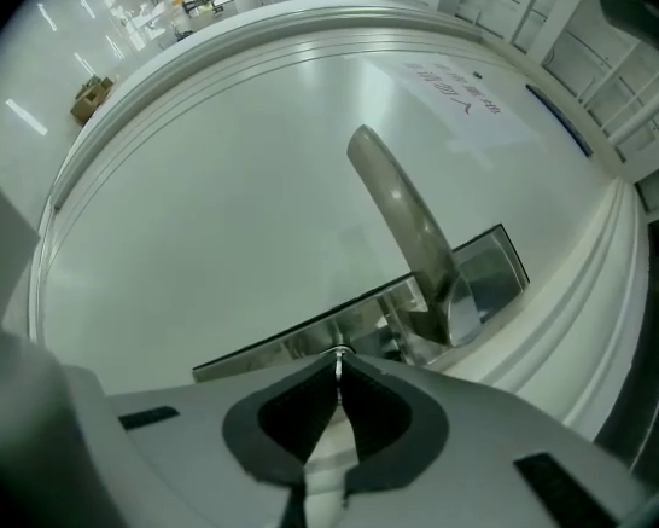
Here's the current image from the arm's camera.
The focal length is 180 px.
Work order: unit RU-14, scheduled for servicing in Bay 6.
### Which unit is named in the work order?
The work order names unit RU-14.

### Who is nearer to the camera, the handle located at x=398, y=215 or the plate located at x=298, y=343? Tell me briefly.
Looks like the handle.

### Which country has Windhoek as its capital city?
Windhoek is the capital city of Namibia.

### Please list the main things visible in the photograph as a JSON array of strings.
["white door", "metal lever handle", "metal backplate", "sign with printed characters", "brown box", "gripper"]

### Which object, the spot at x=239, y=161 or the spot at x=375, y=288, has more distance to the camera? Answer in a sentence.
The spot at x=239, y=161 is further.

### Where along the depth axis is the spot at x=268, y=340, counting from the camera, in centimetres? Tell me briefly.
Roughly 13.5 cm.

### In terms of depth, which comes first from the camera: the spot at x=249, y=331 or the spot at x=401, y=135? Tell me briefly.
The spot at x=249, y=331, I think.

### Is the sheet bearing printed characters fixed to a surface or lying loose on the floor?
The sheet is fixed to a surface.

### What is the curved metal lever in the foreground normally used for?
Opening a door

